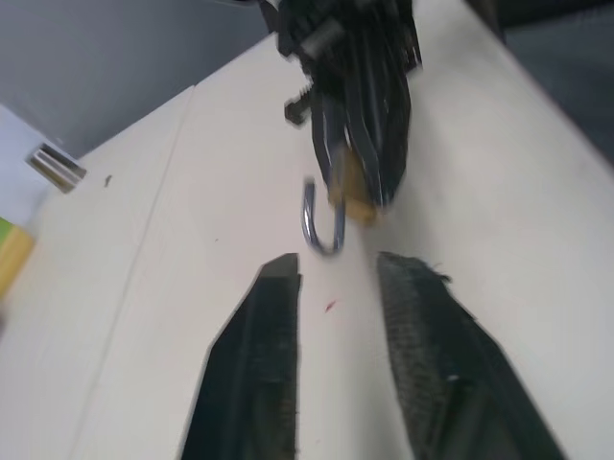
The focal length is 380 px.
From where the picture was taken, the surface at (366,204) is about 131 millimetres away.
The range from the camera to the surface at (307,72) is 162 millimetres.
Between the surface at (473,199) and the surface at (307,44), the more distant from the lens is the surface at (473,199).
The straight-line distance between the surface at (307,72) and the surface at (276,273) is 110 millimetres.
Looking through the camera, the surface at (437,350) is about 64 millimetres away.
